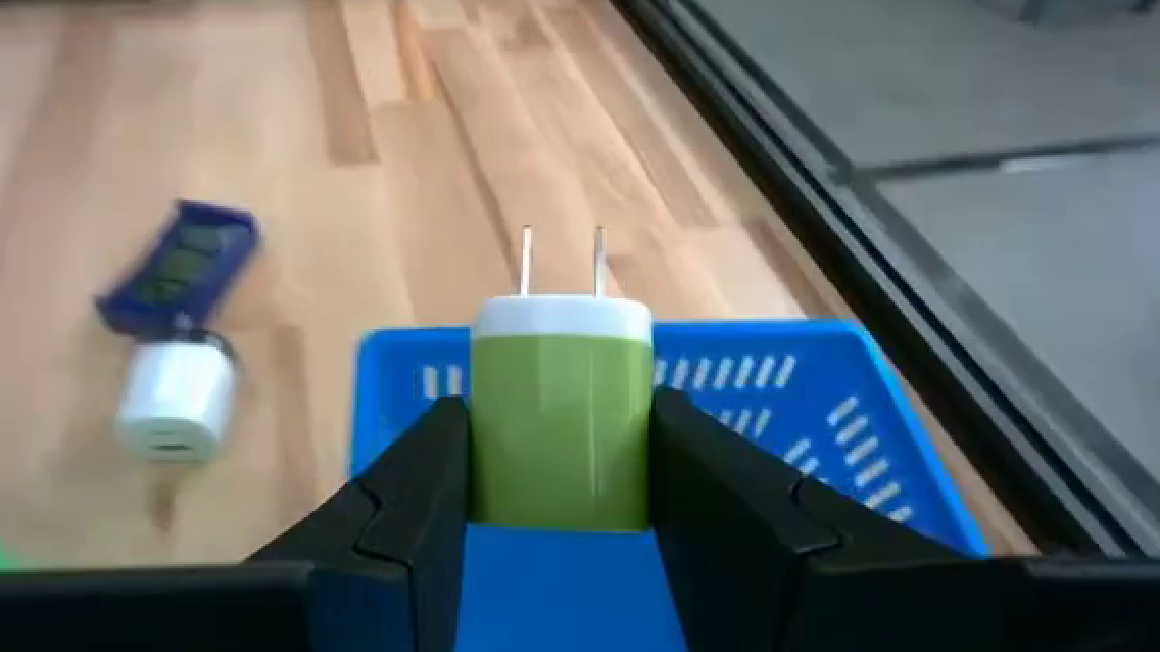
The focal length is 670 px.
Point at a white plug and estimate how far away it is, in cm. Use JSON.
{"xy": [174, 399], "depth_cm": 20.4}
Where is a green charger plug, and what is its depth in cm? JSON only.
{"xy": [560, 415], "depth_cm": 9.8}
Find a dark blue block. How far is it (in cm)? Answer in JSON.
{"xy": [180, 264], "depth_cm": 25.8}
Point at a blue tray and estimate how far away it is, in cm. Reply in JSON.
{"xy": [779, 426], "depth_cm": 22.4}
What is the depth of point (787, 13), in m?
2.374
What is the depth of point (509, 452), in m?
0.099
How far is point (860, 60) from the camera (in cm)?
218.2
